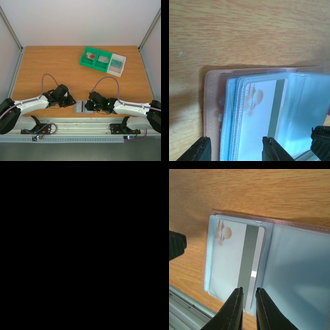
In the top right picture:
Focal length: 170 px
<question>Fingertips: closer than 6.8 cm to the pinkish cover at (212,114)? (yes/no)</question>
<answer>yes</answer>
